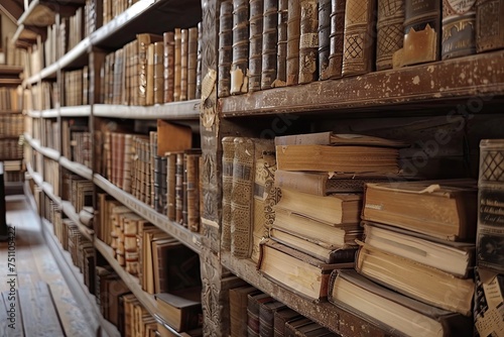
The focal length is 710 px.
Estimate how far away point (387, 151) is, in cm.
155.2
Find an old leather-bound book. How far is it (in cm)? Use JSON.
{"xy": [192, 62], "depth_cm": 207.6}
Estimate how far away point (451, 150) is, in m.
1.666
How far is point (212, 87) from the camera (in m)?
1.869
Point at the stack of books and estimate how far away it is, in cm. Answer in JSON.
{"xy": [320, 205], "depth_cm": 152.8}
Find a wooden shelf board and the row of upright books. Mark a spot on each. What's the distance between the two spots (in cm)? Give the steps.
Wooden shelf board: at (151, 215), depth: about 236.3 cm
Row of upright books: at (154, 69), depth: about 229.5 cm
Difference in the image plane: about 47.6 cm
Depth difference = 236.3 - 229.5 = 6.8 cm
Distance = sqrt(difference in the image plane^2 + depth difference^2) = sqrt(47.6^2 + 6.8^2) = 48.1 cm
